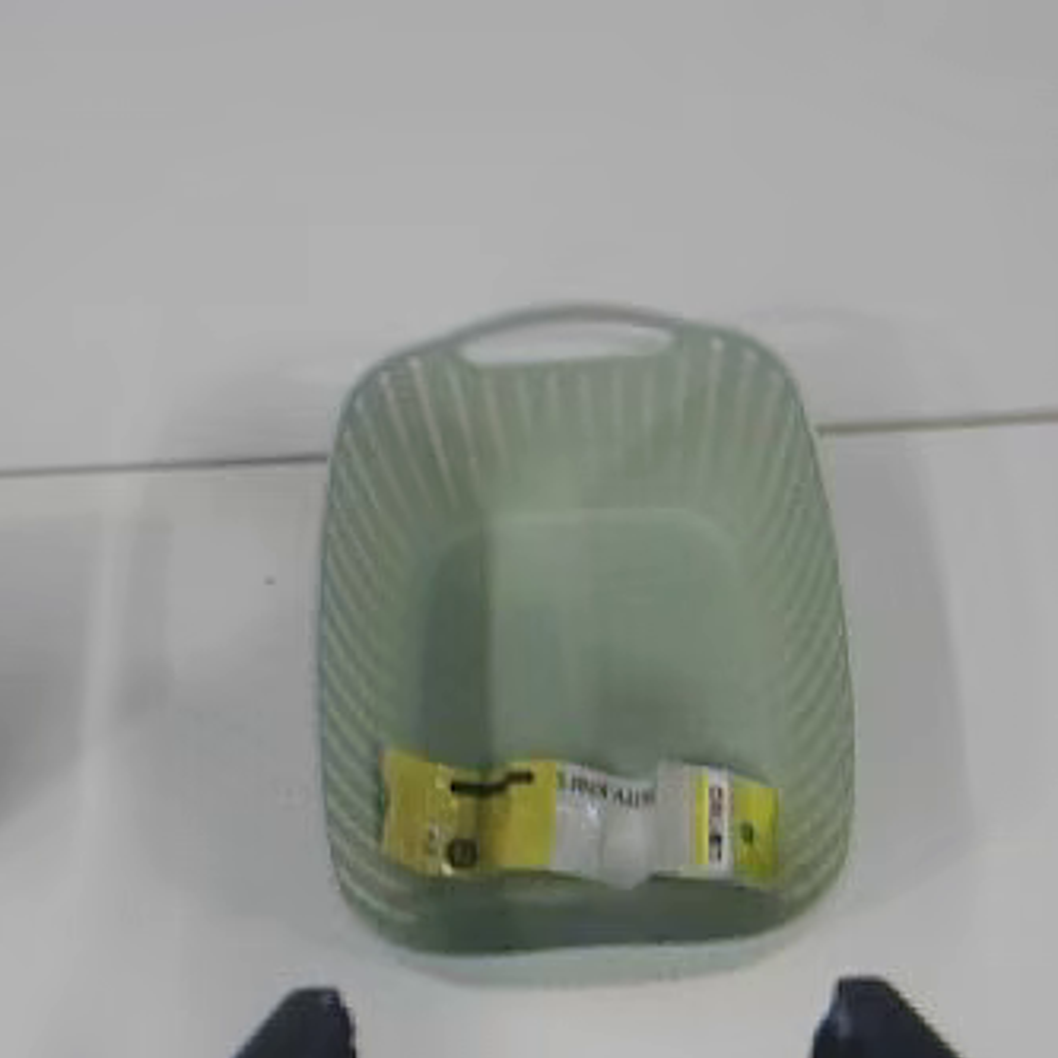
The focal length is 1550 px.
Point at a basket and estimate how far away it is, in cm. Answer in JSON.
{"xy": [576, 548], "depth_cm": 56.7}
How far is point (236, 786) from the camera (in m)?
0.538
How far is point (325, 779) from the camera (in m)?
0.440
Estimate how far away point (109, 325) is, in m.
0.618
